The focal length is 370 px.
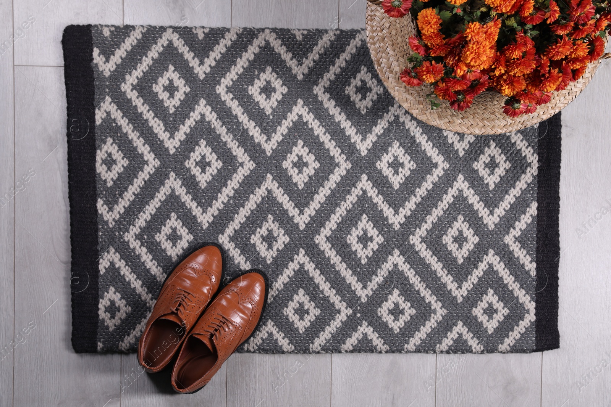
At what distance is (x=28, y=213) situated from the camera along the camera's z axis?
0.93 meters

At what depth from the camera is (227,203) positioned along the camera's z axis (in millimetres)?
928

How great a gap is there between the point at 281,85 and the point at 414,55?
1.34 feet

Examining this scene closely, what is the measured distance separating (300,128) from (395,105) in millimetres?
243

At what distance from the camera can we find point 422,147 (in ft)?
3.04

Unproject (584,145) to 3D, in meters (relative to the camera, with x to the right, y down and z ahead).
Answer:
(0.71, -0.15, 0.94)

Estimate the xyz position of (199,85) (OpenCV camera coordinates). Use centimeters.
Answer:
(-26, -29, 92)

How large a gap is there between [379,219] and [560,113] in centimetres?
52

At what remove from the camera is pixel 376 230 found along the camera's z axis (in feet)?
3.06

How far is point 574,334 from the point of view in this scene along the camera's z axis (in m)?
0.96

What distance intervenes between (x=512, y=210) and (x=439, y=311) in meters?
0.31

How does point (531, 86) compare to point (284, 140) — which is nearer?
point (531, 86)

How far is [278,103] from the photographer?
36.2 inches

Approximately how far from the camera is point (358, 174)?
3.04 ft

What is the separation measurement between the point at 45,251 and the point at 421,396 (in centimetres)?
102

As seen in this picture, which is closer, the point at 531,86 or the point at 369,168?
the point at 531,86

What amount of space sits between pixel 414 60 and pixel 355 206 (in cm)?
41

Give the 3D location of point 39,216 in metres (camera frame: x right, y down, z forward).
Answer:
(-0.66, 0.03, 0.93)

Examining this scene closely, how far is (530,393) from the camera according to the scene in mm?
956

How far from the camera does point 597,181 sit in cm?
94

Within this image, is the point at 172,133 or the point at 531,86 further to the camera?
the point at 172,133
